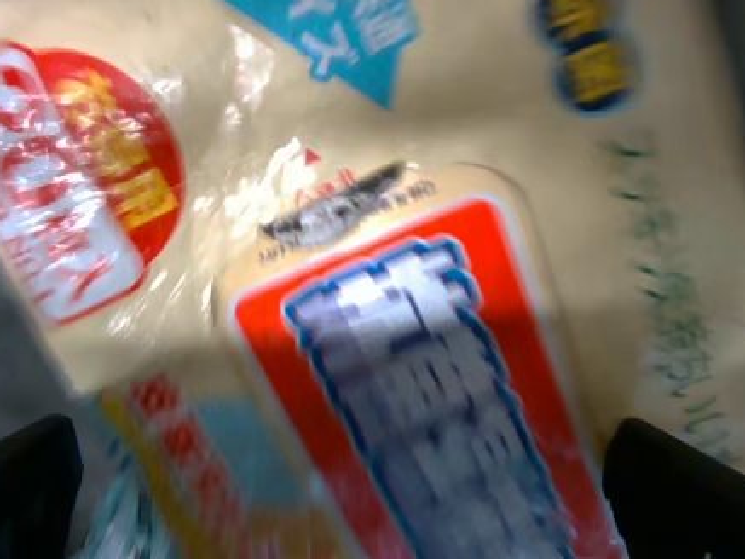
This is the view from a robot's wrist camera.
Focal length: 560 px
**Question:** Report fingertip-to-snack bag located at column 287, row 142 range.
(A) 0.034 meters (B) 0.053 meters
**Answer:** (B) 0.053 meters

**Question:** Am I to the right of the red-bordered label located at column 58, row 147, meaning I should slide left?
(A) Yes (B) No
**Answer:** (A) Yes

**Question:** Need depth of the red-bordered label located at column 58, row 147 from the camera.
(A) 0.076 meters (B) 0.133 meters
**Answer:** (A) 0.076 meters

